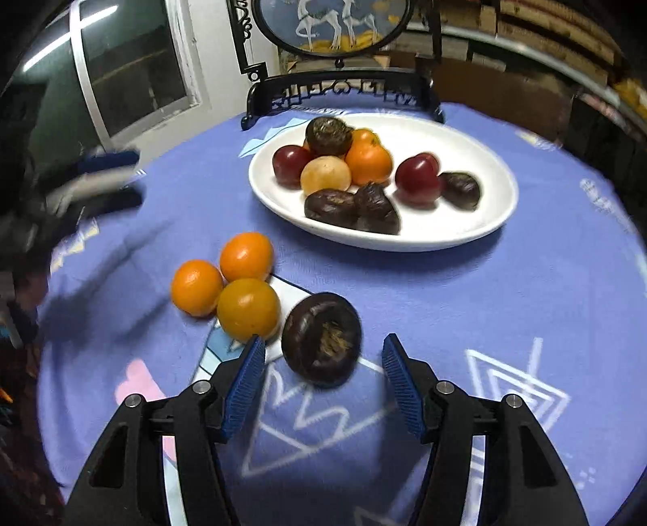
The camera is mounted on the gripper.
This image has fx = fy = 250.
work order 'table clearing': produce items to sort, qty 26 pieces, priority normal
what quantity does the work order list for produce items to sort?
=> 26 pieces
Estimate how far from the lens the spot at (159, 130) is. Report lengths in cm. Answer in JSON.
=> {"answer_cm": 90.3}
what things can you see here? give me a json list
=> ["plate", "orange round fruits", "dark red round fruits", "dark brown wrinkled items", "dark round item with a stem scar", "tablecloth", "gripper fingers", "window", "framed picture with white horses"]
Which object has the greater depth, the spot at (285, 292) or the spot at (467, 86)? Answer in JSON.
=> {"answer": "spot at (467, 86)"}
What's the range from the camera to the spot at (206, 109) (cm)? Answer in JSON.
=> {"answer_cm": 103.0}
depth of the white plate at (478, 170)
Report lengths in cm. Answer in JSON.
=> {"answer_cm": 21.3}
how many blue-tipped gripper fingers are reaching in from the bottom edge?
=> there are two of them.
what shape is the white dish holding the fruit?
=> oval, with rounded edges
